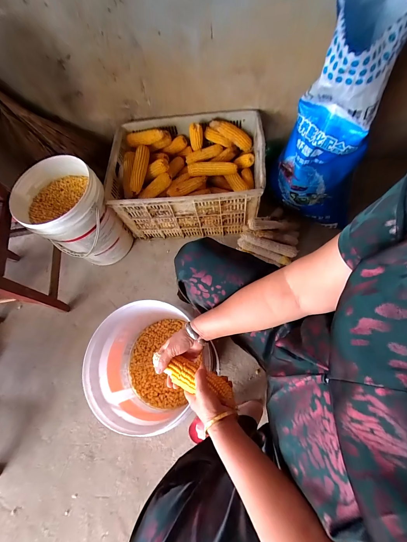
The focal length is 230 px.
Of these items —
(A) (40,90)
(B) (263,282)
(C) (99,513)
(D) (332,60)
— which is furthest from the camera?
(A) (40,90)

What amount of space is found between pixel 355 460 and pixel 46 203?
1.06m

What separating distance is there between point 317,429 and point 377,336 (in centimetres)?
15.4

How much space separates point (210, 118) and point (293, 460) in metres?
1.10

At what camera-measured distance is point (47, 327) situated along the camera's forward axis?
964 millimetres

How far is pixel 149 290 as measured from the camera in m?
0.99

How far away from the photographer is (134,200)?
798mm

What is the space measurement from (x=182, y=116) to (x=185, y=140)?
0.10m

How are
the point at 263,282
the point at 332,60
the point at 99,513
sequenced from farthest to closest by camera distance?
the point at 99,513
the point at 332,60
the point at 263,282

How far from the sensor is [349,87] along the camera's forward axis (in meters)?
0.48

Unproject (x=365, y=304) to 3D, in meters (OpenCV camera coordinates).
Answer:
(0.152, 0.031, 0.214)

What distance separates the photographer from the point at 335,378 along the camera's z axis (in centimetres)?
22.3

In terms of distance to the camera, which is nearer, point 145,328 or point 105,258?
point 145,328

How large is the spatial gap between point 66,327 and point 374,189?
61.88 inches

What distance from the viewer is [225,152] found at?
1.01 metres

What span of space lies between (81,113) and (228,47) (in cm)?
60.6

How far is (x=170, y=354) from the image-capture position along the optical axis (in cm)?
46.6

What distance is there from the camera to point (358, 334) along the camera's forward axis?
8.34 inches

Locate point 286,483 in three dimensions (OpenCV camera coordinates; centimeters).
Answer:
(10.8, 27.8, 29.6)

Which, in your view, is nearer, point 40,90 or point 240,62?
point 240,62

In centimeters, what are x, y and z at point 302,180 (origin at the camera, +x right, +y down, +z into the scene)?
(34.2, -31.2, 78.3)

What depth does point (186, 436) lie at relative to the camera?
0.78 meters

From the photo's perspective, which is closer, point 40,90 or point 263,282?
point 263,282
